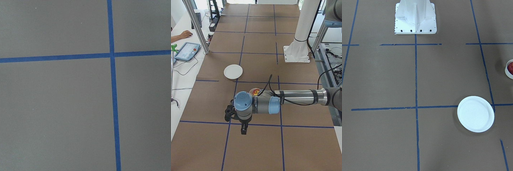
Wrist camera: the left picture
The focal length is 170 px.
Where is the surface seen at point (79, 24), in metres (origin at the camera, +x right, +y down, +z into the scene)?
(-0.013, -0.132, 0.358)

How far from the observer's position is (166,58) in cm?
36.4

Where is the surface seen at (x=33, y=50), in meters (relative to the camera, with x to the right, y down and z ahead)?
(-0.111, -0.075, 0.354)

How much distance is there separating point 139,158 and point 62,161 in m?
0.166

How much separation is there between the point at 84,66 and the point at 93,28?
86 millimetres

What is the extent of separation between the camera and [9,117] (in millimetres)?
350

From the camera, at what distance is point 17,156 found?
350 mm

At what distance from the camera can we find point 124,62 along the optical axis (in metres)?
0.360

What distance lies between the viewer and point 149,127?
1.182 feet

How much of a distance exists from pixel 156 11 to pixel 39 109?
331 mm

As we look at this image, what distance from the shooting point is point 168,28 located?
0.365 metres

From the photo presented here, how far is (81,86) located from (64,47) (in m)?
0.091

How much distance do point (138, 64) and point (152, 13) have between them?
11.5cm

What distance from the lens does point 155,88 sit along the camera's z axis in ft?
1.188

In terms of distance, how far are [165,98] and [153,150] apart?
4.51 inches

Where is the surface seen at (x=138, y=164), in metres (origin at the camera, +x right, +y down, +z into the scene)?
(0.114, 0.170, 0.358)

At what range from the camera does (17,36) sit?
1.158 ft

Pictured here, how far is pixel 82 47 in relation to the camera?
35.8 centimetres
